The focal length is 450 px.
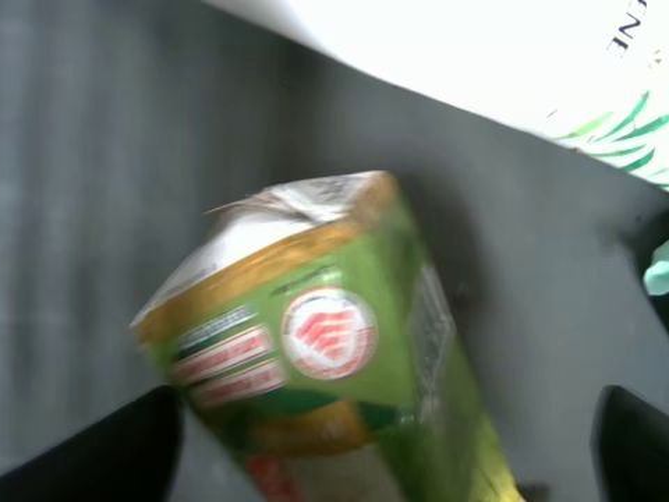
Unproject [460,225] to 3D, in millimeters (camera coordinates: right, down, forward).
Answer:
(36, -7, 127)

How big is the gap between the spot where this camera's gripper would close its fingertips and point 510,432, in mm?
66

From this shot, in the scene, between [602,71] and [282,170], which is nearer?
[602,71]

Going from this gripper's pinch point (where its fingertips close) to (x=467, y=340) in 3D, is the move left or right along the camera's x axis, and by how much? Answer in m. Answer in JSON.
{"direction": "right", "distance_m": 0.031}

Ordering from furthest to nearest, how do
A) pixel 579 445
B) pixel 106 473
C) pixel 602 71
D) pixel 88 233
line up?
1. pixel 579 445
2. pixel 88 233
3. pixel 602 71
4. pixel 106 473

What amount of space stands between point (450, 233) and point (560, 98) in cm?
4.5

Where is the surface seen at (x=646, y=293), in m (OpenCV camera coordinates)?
(0.101, 0.014, 0.136)

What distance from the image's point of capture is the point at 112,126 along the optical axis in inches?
4.57

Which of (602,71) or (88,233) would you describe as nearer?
(602,71)

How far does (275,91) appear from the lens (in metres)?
0.12

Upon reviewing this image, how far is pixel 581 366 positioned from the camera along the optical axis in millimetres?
136

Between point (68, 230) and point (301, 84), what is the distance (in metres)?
0.07

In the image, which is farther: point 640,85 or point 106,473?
point 640,85

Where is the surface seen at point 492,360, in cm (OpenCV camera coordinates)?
(4.8, 3.3, 13.3)

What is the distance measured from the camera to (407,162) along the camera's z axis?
124 mm

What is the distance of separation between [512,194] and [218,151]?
0.269ft

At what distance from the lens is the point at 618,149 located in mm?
111

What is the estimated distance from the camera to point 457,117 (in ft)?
0.40

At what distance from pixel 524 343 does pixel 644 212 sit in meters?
0.06

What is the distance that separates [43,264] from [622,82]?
14.7 cm

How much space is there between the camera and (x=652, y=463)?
0.06 m

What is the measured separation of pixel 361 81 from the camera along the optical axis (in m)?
0.12

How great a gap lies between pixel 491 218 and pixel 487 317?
0.03 meters

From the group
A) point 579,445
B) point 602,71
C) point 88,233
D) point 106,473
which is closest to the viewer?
point 106,473

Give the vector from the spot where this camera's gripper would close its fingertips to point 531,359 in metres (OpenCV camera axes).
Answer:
(0.052, -0.001, 0.039)

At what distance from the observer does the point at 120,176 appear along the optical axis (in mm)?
118

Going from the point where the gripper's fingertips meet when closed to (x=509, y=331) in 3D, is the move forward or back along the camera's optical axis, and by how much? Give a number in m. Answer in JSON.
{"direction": "forward", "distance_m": 0.038}
